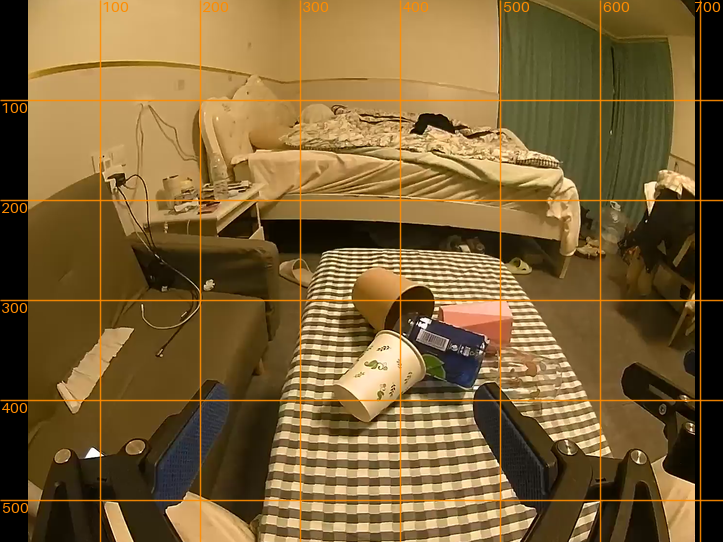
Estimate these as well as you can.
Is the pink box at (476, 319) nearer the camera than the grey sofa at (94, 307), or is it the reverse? Closer: the pink box
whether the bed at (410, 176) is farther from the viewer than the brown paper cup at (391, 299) Yes.
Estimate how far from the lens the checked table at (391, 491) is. Around 8.5 inches.
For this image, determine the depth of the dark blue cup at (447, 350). Close to 11.9 inches.
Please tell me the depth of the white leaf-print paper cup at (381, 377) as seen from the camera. I'd estimate 10.8 inches.
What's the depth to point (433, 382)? Depth: 13.1 inches.
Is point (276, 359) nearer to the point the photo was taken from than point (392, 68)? Yes.
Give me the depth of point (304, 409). About 11.6 inches from the camera.
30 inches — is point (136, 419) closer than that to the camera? Yes.
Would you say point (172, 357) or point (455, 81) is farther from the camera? It's point (455, 81).
